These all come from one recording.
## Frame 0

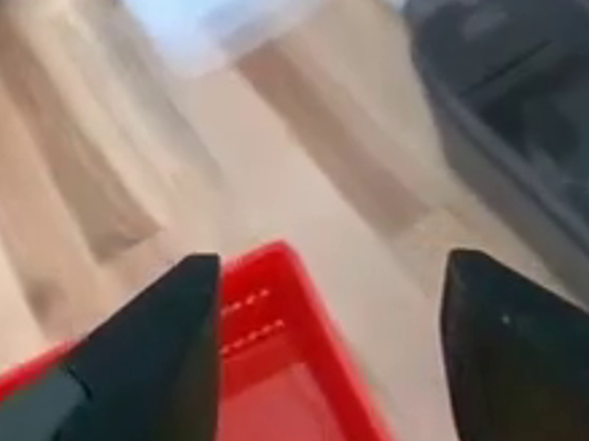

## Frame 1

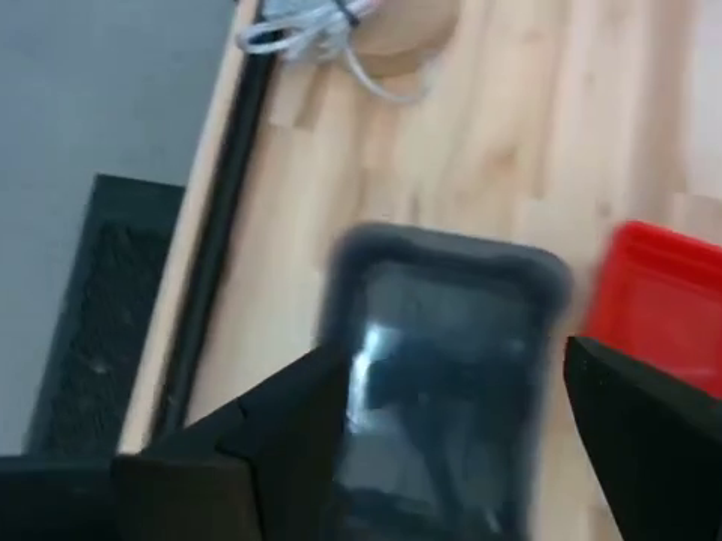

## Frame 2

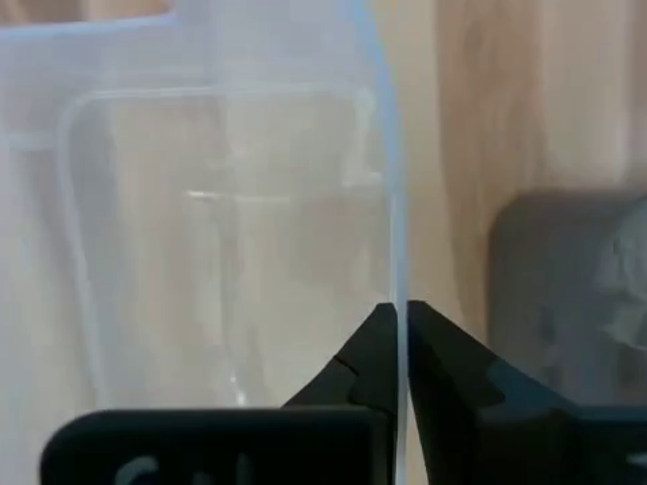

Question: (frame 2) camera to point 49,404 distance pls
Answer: 18.5 centimetres

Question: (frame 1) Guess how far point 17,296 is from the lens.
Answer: 133.7 centimetres

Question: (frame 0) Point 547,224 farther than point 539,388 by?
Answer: 31.5 centimetres

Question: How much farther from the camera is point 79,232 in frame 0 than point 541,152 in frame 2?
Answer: 32.1 centimetres

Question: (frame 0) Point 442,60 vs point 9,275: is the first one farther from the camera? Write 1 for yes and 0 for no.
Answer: 0

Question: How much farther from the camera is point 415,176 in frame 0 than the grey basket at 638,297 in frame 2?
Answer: 29.1 centimetres

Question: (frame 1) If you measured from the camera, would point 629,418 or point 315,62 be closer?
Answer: point 629,418

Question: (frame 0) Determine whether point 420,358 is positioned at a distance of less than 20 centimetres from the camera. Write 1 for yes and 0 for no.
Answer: 0

